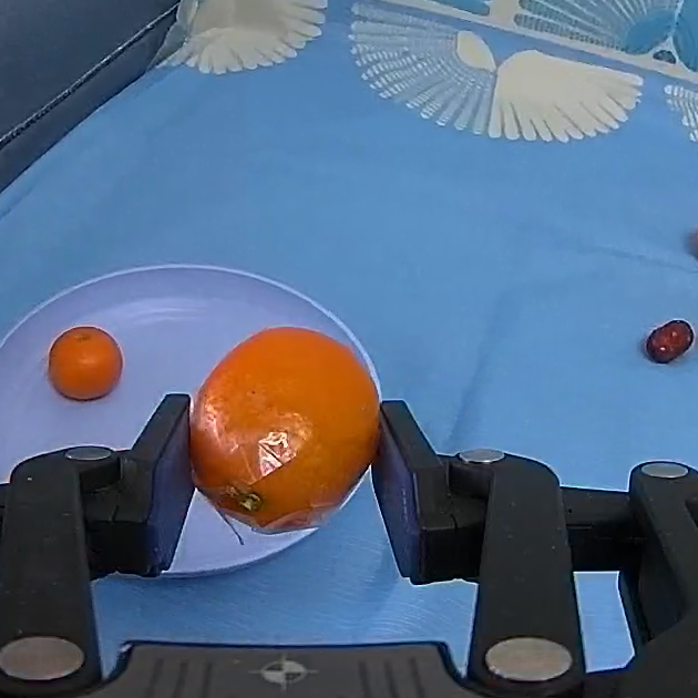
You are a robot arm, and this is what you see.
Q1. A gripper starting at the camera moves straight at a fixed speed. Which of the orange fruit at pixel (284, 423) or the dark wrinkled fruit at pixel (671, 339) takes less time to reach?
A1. The orange fruit

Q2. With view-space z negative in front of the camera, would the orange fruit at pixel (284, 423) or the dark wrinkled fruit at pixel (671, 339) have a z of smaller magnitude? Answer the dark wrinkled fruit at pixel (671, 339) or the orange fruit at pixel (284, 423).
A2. The orange fruit

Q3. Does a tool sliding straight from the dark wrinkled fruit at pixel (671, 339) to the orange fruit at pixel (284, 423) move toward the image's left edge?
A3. Yes

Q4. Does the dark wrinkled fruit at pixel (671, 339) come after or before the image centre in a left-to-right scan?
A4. After

